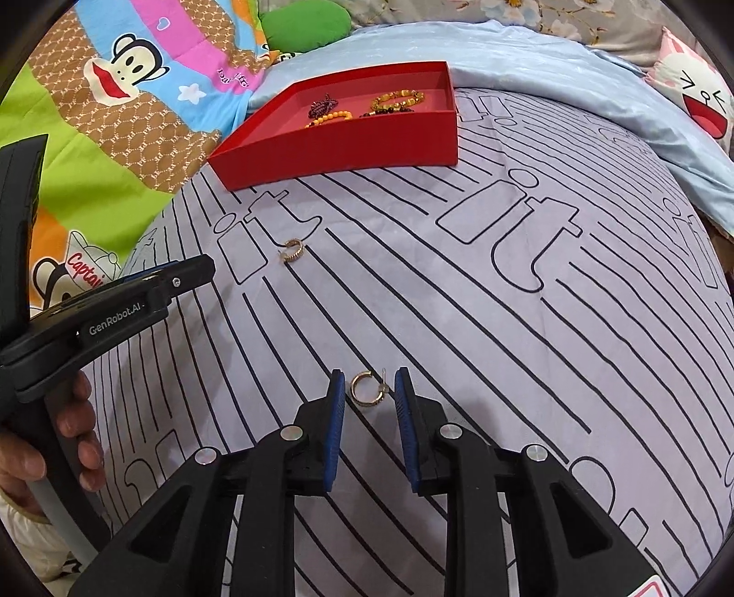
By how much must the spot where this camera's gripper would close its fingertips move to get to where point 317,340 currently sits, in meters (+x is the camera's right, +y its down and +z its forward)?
(-0.029, -0.019, 0.025)

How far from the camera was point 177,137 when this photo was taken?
35.5 centimetres

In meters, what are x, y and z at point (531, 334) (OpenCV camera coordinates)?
(0.083, 0.013, 0.128)

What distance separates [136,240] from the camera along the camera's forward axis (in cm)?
31.4

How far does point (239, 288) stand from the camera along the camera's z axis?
18.9cm

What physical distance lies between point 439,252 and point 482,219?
0.041 metres

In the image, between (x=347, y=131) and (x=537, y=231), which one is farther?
(x=347, y=131)

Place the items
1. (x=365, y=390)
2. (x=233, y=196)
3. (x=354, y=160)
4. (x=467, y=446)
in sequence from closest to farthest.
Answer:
(x=467, y=446), (x=365, y=390), (x=354, y=160), (x=233, y=196)

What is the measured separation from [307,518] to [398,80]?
1.593 feet

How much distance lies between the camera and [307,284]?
176mm

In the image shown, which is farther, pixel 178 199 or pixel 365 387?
pixel 178 199

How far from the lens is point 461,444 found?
7.0cm

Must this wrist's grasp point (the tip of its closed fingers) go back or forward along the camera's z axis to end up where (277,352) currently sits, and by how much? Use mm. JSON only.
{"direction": "forward", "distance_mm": 27}

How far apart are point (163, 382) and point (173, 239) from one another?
169mm

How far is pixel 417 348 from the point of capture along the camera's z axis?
14.0 cm

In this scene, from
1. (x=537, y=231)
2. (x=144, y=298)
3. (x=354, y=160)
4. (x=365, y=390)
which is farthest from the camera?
(x=354, y=160)

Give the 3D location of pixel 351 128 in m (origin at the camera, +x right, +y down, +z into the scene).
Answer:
(-0.013, -0.140, 0.189)

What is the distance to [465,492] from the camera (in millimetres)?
53

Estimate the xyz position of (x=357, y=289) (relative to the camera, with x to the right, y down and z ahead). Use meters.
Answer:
(-0.007, -0.011, 0.166)

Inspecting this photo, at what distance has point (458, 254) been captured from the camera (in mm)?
162

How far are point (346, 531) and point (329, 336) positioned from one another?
0.102m

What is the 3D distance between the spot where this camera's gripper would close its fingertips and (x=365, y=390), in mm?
7

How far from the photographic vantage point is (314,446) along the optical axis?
76 millimetres

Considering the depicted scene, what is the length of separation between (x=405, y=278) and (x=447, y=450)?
108mm

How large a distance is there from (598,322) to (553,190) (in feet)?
0.374

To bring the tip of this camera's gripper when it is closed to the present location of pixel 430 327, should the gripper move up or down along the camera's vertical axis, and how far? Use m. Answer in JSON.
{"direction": "up", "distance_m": 0.027}

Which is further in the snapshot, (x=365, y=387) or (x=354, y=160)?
(x=354, y=160)
